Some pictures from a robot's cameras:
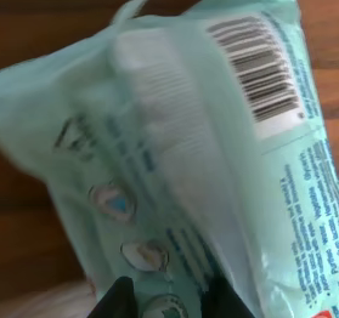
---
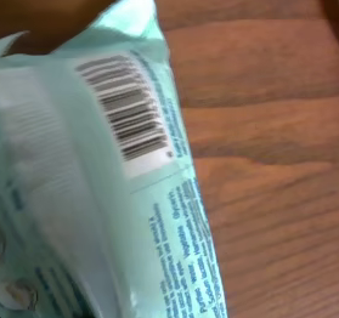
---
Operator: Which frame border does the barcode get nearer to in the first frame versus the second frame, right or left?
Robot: right
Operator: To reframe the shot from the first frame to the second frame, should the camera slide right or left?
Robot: right
